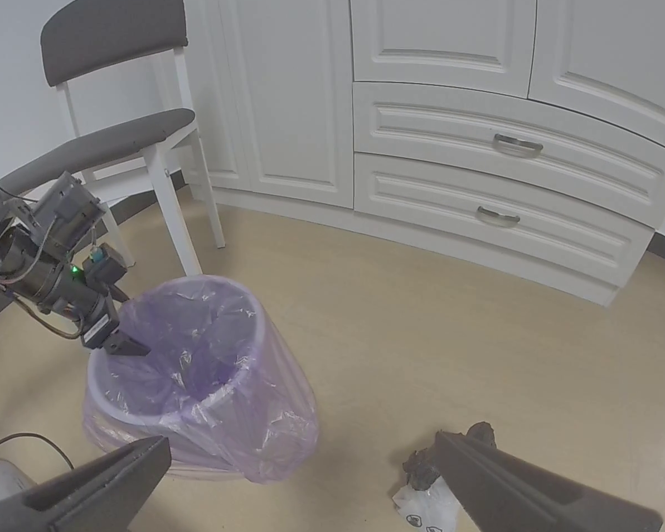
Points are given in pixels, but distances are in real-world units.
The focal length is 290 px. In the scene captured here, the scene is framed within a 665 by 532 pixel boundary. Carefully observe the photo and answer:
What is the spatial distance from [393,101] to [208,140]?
2.270 feet

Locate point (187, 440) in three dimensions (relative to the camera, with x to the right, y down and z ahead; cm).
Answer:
(-13.3, 16.2, 21.8)

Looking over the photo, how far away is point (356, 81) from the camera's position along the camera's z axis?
0.662 meters

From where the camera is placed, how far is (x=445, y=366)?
0.538 metres

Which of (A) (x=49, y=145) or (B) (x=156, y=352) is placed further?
(A) (x=49, y=145)

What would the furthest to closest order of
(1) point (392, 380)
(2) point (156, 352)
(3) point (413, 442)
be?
(1) point (392, 380)
(3) point (413, 442)
(2) point (156, 352)

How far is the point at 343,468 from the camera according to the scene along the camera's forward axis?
0.387 metres

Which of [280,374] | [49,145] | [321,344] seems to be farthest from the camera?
[49,145]

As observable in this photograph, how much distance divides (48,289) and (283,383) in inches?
10.08

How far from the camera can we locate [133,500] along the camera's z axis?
0.050 meters

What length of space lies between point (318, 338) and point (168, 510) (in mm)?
429

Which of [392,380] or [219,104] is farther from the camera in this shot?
[219,104]

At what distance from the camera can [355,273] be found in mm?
777

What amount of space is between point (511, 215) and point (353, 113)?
18.51 inches

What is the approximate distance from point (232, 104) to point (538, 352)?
3.570 feet

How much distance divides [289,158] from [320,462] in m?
0.819

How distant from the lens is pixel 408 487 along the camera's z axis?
0.323 metres

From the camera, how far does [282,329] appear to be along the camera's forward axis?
2.043ft

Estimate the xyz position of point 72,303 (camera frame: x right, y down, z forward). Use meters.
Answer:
(-0.259, 0.032, 0.219)

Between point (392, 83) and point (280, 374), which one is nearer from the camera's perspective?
point (280, 374)

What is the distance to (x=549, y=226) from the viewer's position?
2.079 feet

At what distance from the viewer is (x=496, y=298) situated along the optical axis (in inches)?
27.17

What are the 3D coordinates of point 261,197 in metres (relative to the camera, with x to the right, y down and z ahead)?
(-0.258, -0.256, 1.044)
